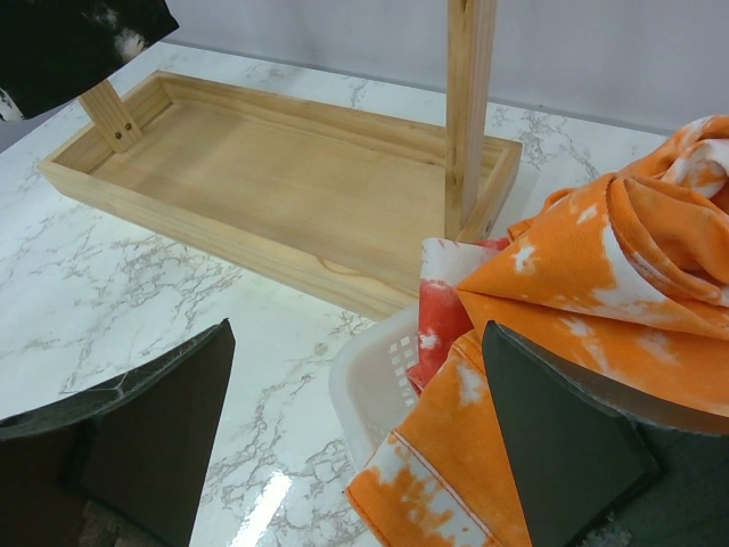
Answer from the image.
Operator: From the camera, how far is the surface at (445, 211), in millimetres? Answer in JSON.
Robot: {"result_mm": 402}
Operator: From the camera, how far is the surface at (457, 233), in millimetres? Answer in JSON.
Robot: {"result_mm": 417}
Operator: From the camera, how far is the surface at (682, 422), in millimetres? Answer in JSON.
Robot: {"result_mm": 70}
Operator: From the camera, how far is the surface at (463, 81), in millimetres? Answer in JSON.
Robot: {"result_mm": 295}
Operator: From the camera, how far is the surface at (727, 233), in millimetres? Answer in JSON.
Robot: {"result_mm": 214}
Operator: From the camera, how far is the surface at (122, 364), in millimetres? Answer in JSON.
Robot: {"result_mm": 445}
